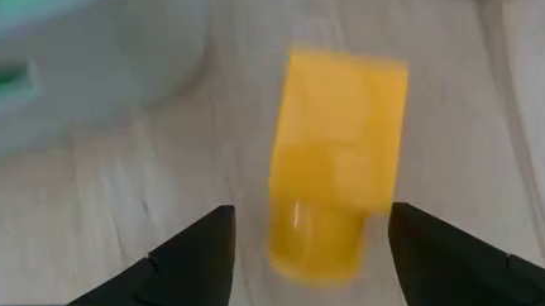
Q: the depth at the yellow brick near <335, 167>?
[A] 17.4 cm
[B] 9.6 cm
[C] 5.3 cm
[D] 31.7 cm
A: [B] 9.6 cm
Q: does the surface at <458, 63> exceed 7 cm in distance from the camera
[A] Yes
[B] No
A: [A] Yes
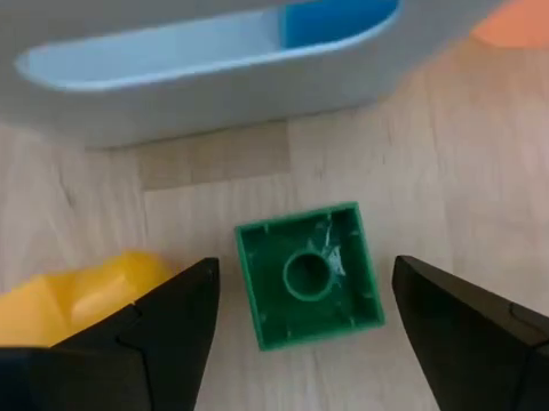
Q: the depth at the surface at <239, 43>?
[A] 6.0 cm
[B] 12.1 cm
[C] 3.0 cm
[D] 24.4 cm
A: [B] 12.1 cm
Q: does the yellow brick near <50, 303> exceed 4 cm in distance from the camera
[A] Yes
[B] No
A: [A] Yes
